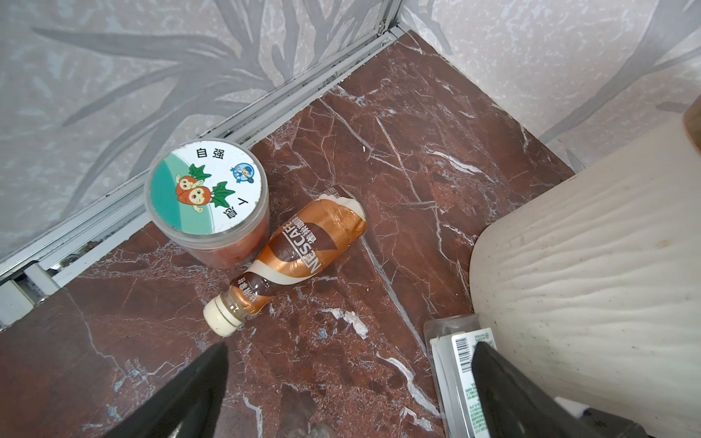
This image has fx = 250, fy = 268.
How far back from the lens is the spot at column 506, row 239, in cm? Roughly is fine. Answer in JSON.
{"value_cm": 28}

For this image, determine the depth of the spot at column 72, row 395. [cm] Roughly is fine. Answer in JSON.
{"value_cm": 19}

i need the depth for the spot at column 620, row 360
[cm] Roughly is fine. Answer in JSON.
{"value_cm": 17}

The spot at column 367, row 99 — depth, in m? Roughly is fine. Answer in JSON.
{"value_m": 0.38}

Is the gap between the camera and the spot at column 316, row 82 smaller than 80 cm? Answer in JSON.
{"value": true}

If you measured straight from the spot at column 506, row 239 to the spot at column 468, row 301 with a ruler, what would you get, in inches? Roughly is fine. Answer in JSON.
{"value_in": 3}

